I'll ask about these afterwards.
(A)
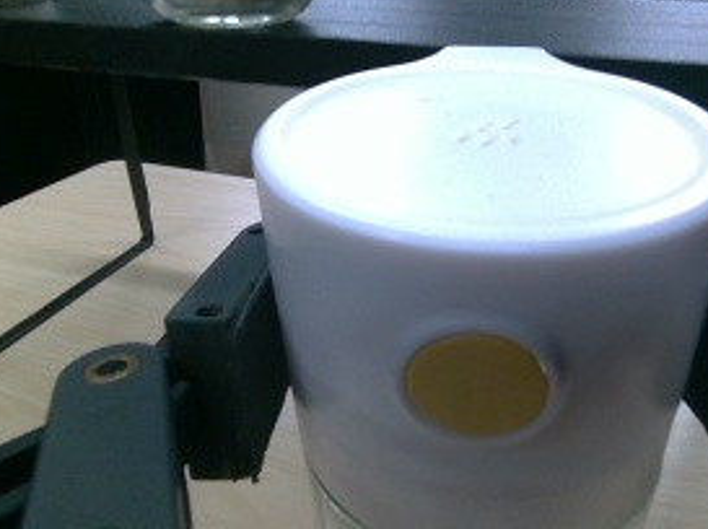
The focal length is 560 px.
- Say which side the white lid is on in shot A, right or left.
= right
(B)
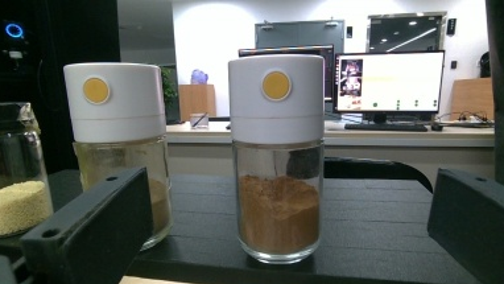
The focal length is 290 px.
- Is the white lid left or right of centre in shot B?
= left
